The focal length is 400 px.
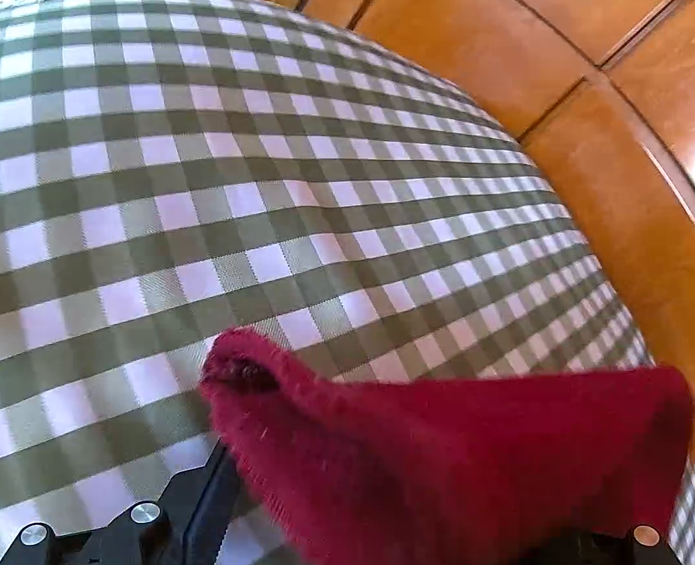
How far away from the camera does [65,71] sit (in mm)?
141

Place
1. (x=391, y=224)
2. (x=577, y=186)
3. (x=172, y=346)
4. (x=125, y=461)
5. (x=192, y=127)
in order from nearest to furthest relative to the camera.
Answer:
(x=125, y=461) → (x=172, y=346) → (x=192, y=127) → (x=391, y=224) → (x=577, y=186)

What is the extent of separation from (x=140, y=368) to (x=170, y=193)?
2.83 inches

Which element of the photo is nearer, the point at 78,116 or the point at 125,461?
the point at 125,461

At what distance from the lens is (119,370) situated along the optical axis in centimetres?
10.1

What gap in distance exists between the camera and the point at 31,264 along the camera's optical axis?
9.8 centimetres

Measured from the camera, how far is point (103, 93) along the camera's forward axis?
0.147 meters

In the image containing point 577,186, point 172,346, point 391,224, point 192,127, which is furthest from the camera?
point 577,186

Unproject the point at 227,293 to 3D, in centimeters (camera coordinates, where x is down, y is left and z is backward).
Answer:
(0.3, 4.1, -13.3)

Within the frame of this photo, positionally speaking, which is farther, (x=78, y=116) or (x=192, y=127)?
(x=192, y=127)

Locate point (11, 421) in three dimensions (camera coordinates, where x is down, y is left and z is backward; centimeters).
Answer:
(3.4, 9.2, -7.5)

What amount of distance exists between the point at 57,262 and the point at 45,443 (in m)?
0.059

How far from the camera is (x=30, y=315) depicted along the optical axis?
9.1 centimetres

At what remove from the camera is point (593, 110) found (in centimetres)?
37.9

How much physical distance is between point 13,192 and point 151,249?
6.3 cm

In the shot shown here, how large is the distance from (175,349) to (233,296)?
0.094 feet

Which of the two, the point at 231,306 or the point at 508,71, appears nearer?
the point at 231,306

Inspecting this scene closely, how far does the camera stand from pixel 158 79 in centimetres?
16.9

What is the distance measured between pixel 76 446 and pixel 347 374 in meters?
0.095

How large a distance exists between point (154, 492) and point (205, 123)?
0.513 feet

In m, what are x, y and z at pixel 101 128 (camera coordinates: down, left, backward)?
(-0.070, 0.103, -0.138)

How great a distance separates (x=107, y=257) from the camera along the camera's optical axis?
0.116 meters

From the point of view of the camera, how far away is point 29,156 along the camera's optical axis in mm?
114
